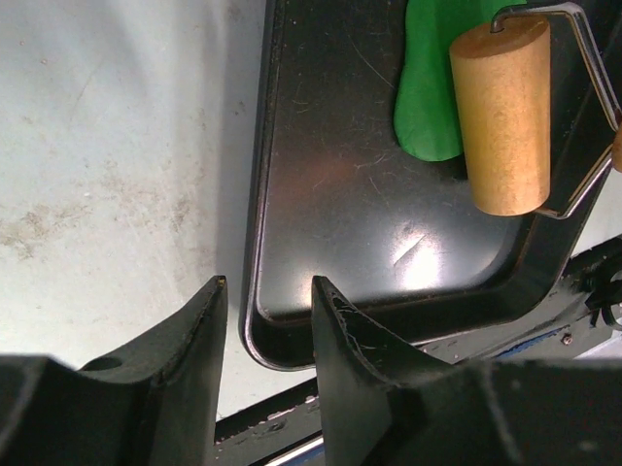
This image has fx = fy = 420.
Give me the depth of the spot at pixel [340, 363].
Roughly 8.9 cm from the viewpoint.

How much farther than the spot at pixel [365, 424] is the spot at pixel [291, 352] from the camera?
The spot at pixel [291, 352] is 17.7 cm farther back.

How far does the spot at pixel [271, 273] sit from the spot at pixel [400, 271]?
It's about 9.2 cm.

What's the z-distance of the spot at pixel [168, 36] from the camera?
I'd say 16.0 cm.

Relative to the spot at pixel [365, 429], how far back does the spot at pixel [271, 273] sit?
That's about 16.7 cm.

